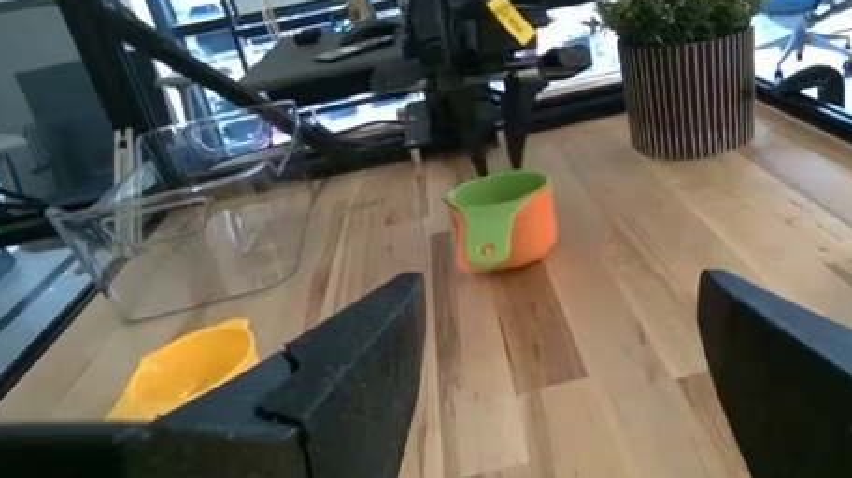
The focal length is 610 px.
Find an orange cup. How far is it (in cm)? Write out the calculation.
Location: (514, 217)
Opposite edges: (457, 228), (553, 213)
Apparent size = sqrt((553 - 457)^2 + (228 - 213)^2) = 97 px
Actual size: about 7.4 cm
Distance from the camera = focal length * actual size / apparent size = 610 * 7.4 / 97 = 46.5 cm
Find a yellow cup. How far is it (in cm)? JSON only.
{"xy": [204, 359], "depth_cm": 38.3}
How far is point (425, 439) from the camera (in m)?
0.330
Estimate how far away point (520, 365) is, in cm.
37.3
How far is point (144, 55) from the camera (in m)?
0.691
